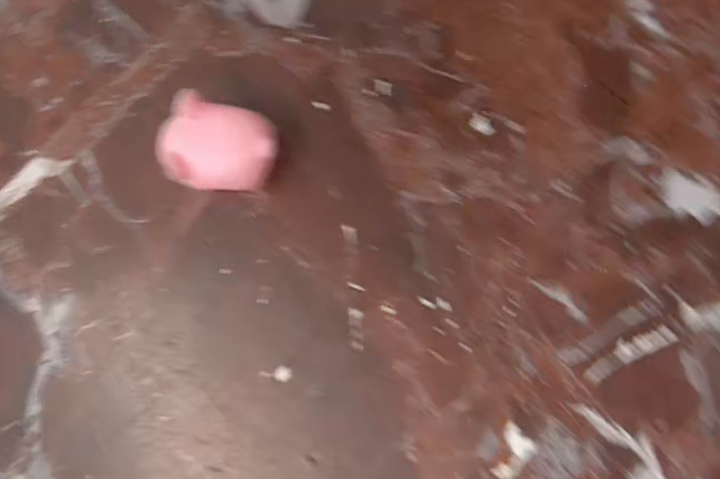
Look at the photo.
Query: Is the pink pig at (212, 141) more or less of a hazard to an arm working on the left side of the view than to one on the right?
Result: more
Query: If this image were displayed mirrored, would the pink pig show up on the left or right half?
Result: right
